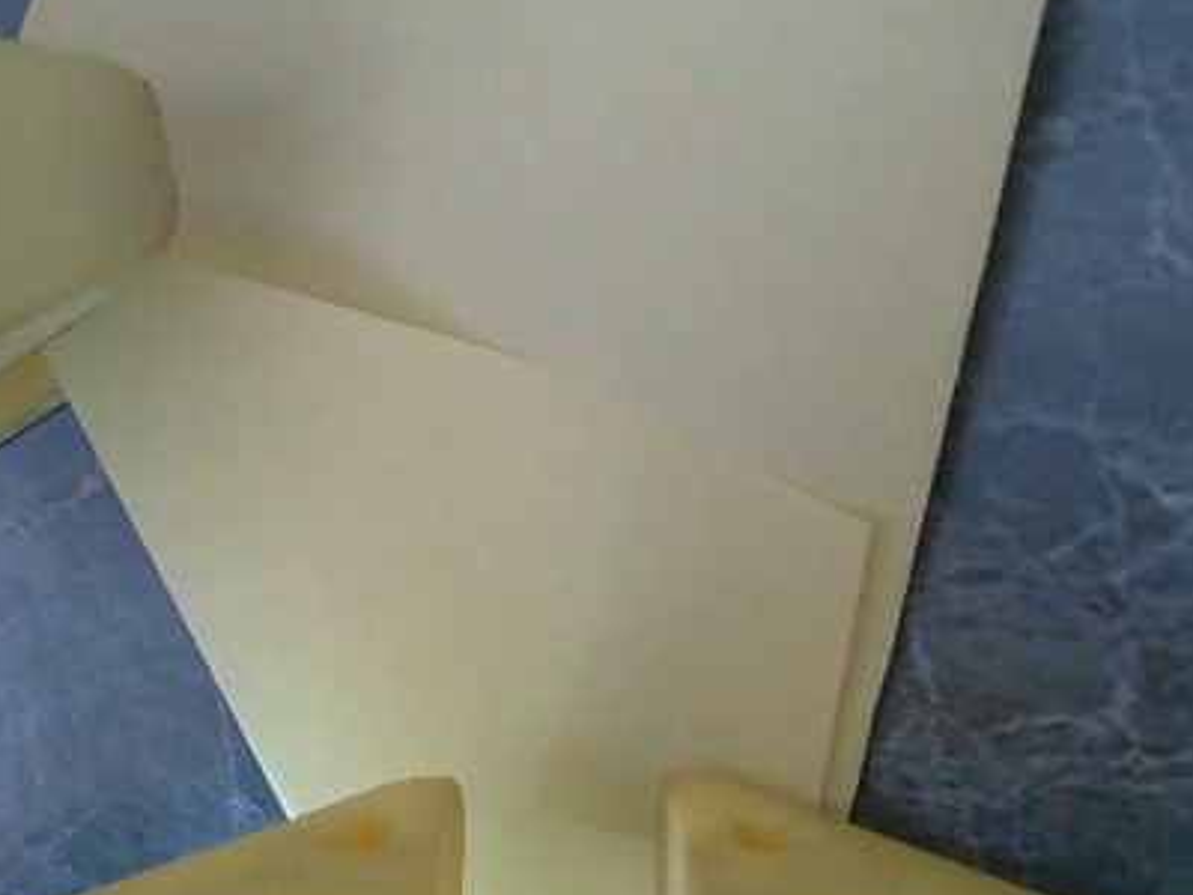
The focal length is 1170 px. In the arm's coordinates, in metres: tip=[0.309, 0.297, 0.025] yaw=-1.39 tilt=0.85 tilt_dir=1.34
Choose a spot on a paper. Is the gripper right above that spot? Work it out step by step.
Paper: pixel (439, 565)
Spot straight below the gripper: (604, 811)
Gap right in the image ≈ -0.020 m
Gap up in the image ≈ 0.018 m
Image right, in the arm's axes = (cos(yaw), sin(yaw)) = (cos(-1.39), sin(-1.39)) = (0.180, -0.984)
Image up, in the arm's axes = (-sin(yaw), cos(yaw)) = (0.984, 0.180)
Move = gap right × image right + gap up × image up = -0.020 × (0.180, -0.984) + 0.018 × (0.984, 0.180) = (0.014, 0.023) m
Goal = tip + move = (0.309, 0.297) + (0.014, 0.023) = (0.323, 0.320) m
Distance to move = √(0.014² + 0.023²) = 0.027 m
Lined up (within 0.02 m)? 0.027 ≥ 0.02, so no
